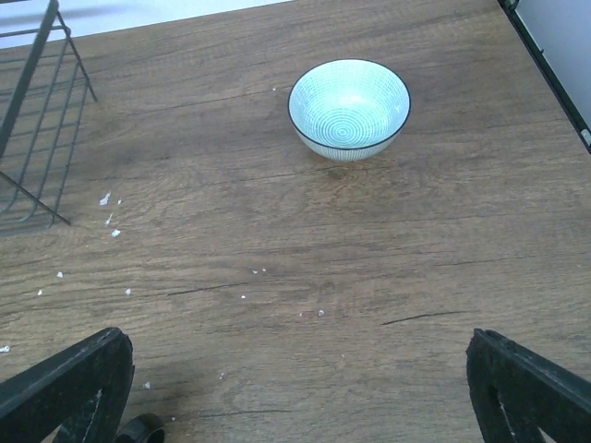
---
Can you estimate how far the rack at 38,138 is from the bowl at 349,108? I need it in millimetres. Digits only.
371
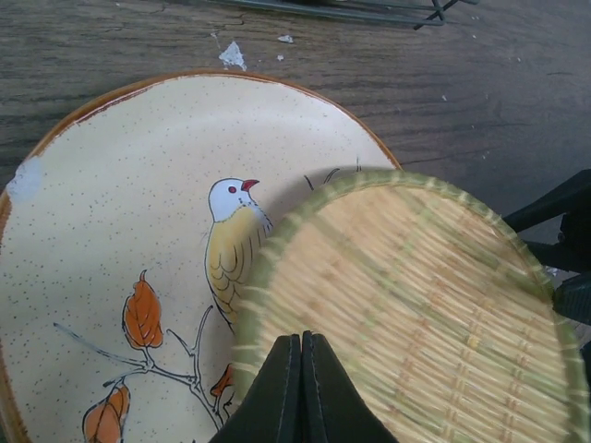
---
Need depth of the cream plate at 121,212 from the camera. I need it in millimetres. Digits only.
140
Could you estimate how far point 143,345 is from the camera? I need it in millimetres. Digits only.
136
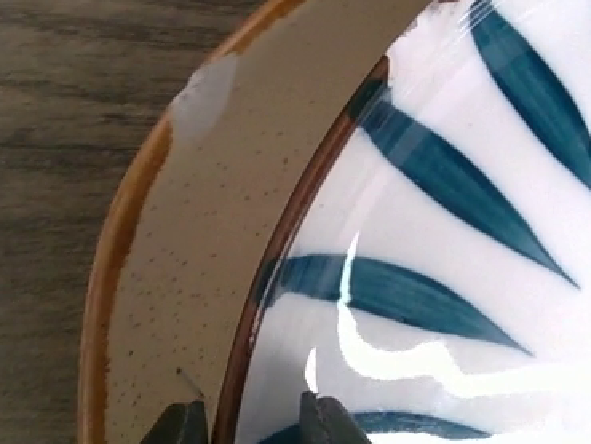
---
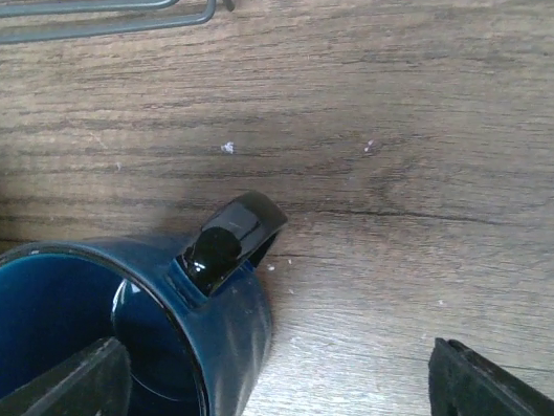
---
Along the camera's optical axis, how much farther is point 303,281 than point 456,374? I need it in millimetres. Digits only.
99
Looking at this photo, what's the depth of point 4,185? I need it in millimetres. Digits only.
215
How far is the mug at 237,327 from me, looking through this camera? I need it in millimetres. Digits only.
130
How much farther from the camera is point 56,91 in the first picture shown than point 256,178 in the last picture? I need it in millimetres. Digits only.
279
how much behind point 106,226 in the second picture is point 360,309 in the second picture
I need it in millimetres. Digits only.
32
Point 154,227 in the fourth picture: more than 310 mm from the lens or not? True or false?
false
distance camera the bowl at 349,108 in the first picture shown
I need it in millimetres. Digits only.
378
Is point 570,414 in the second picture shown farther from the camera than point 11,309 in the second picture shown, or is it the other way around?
point 570,414 in the second picture shown
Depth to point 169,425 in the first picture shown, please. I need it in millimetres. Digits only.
280
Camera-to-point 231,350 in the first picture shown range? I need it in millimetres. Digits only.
301
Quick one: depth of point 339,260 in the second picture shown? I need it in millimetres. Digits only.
170
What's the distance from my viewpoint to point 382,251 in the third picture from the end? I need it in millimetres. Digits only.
182
